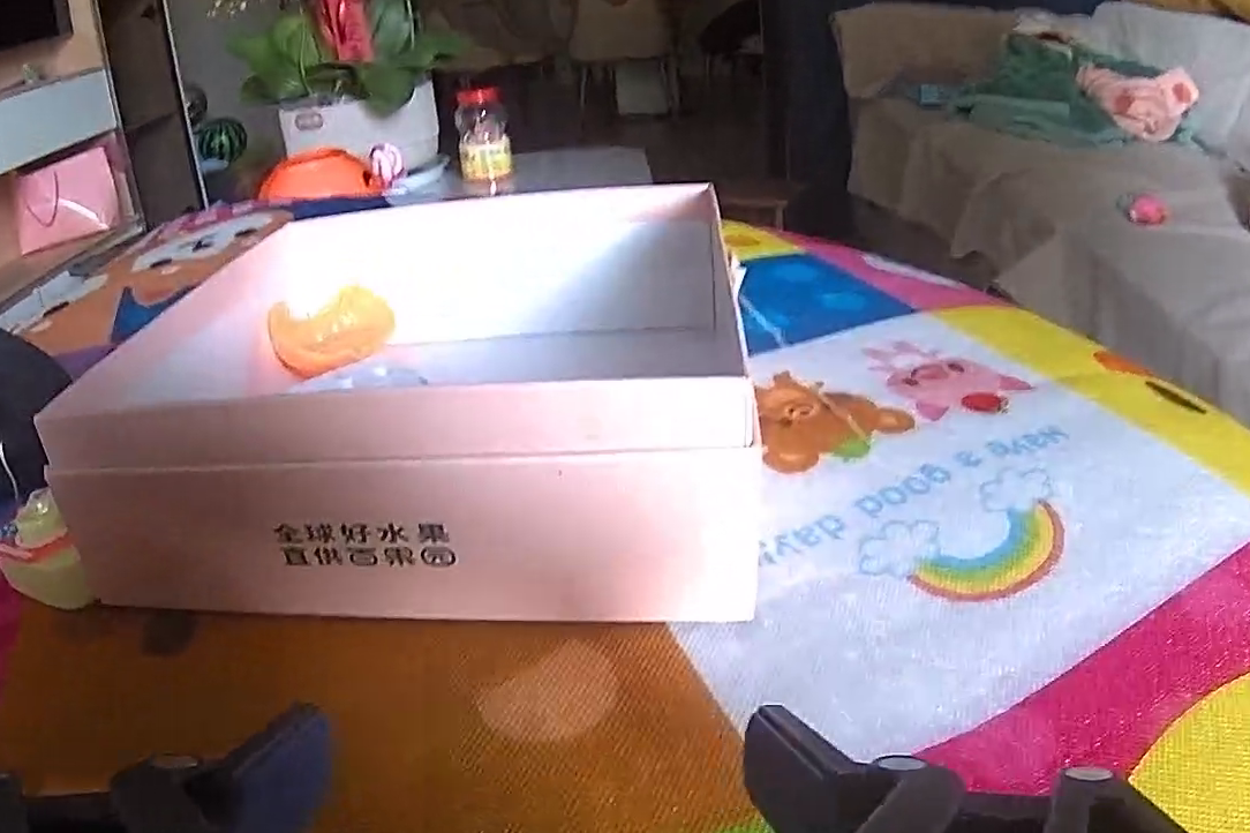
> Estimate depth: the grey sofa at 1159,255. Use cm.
68.0 centimeters
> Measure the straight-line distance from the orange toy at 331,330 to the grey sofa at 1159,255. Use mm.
812 millimeters
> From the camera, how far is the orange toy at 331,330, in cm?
36.3 centimeters
